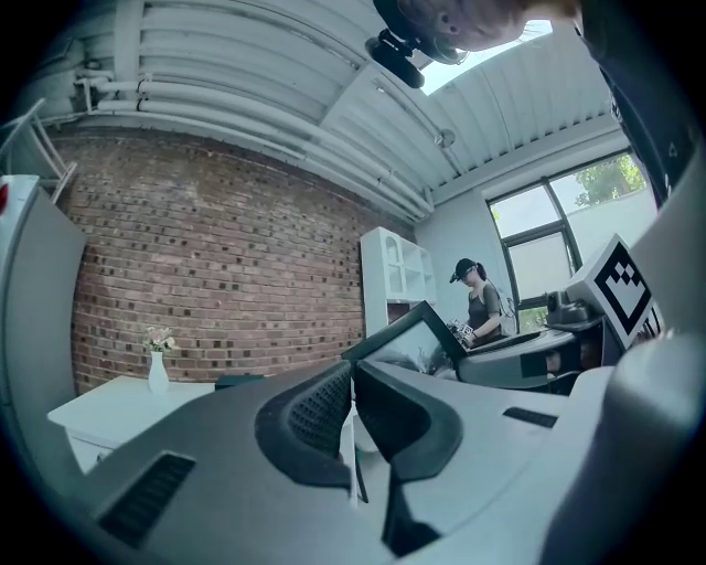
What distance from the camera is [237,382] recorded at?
66.6cm

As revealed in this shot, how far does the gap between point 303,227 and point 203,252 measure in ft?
2.65

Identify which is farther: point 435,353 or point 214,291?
point 214,291

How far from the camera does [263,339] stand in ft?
3.29

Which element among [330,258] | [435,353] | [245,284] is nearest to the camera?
[435,353]

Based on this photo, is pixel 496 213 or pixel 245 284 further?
pixel 496 213

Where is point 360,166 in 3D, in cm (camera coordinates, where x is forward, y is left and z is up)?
(159.4, -8.0, 121.7)

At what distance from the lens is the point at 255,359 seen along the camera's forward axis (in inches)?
36.93

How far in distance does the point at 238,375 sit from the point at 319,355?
1.987ft

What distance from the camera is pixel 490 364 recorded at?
110 mm

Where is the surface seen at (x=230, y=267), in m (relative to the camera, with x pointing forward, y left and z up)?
(0.962, 0.812, 0.078)

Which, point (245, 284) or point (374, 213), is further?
point (374, 213)

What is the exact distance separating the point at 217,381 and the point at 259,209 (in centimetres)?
120.6

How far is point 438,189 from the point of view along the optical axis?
2.33 m

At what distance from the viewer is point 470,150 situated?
1599 millimetres

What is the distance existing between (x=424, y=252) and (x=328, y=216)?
4.268ft

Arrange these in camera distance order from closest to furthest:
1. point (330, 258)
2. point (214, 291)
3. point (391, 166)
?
1. point (214, 291)
2. point (330, 258)
3. point (391, 166)

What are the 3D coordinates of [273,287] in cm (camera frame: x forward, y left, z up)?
(112.7, 56.9, -5.9)

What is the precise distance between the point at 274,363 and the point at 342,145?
186.3 cm

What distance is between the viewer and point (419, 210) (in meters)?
2.31

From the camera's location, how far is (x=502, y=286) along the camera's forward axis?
1.65m

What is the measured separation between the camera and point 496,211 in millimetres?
1915

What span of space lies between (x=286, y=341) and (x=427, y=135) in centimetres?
254.5
